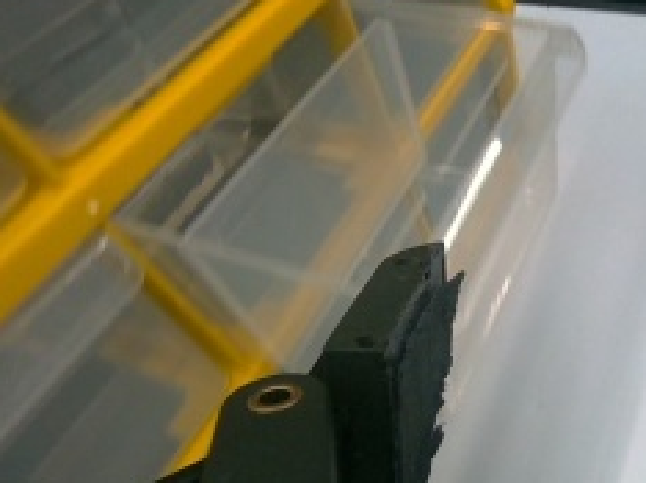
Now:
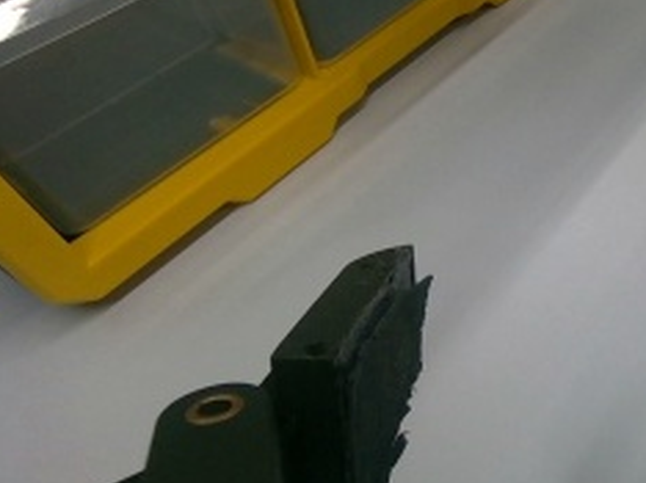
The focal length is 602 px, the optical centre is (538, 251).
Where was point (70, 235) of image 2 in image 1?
out of view
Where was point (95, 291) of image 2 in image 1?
out of view
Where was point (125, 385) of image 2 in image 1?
out of view
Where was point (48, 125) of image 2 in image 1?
out of view
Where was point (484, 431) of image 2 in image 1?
out of view
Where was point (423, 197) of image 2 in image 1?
out of view
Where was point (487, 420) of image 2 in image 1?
out of view
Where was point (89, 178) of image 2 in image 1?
out of view
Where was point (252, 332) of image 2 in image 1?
out of view
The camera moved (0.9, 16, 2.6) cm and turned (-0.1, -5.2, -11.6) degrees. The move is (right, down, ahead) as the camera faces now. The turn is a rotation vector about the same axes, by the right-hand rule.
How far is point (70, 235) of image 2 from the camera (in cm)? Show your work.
Match in image 1: out of view, so can't triangulate
Estimated depth ≈ 21.2 cm
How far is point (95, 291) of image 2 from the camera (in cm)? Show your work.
Match in image 1: out of view, so can't triangulate
Estimated depth ≈ 21.7 cm
